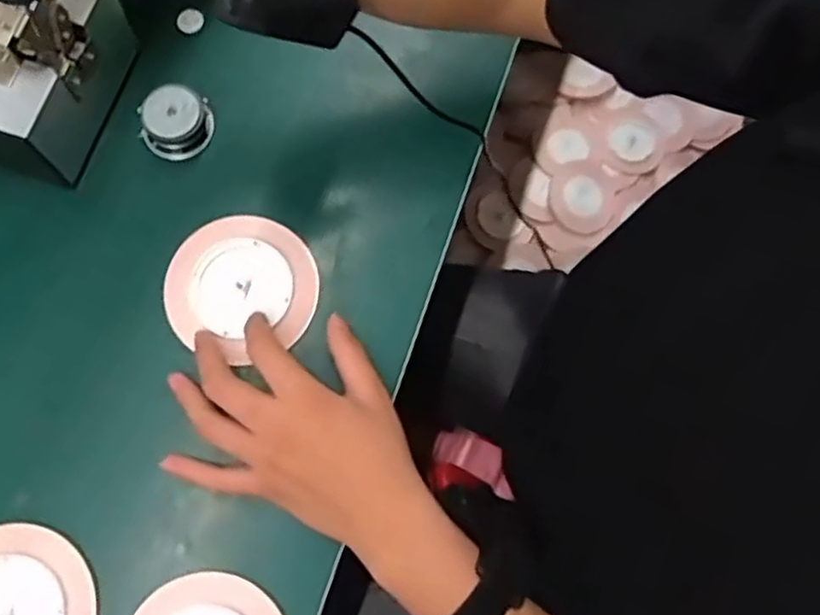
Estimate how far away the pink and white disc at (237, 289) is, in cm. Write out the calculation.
Opposite edges: (162, 291), (320, 291)
Real span ~ 10.7 cm
Span in the image = 320 - 162 = 158 px
Focal length ~ 670 px
Depth = focal length * real span / span in the image = 670 * 10.7 / 158 = 45.4 cm
